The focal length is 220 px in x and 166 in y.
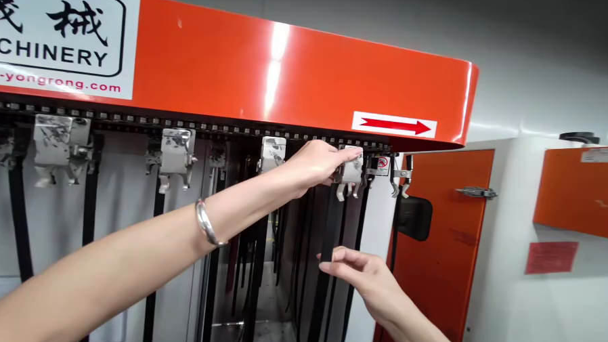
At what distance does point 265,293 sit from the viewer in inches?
70.39

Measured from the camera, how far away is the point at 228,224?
182mm

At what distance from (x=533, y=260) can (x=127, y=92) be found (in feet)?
4.025

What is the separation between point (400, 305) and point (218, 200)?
0.250 meters

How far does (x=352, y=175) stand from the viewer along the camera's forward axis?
0.274 m

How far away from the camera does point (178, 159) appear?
22.4 centimetres

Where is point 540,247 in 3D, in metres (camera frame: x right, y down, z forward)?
(0.808, 0.348, 0.770)

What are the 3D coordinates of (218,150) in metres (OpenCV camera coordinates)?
(-0.156, -0.049, 0.392)

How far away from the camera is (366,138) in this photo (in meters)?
0.315

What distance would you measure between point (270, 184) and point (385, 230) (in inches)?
21.71

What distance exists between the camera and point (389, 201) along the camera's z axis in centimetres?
60.7

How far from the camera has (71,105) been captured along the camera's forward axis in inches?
8.67

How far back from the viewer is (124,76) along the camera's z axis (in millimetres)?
215

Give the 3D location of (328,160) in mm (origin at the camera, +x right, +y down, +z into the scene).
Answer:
(25, -14, 218)

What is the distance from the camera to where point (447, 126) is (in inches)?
12.74

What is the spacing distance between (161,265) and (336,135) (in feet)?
0.871
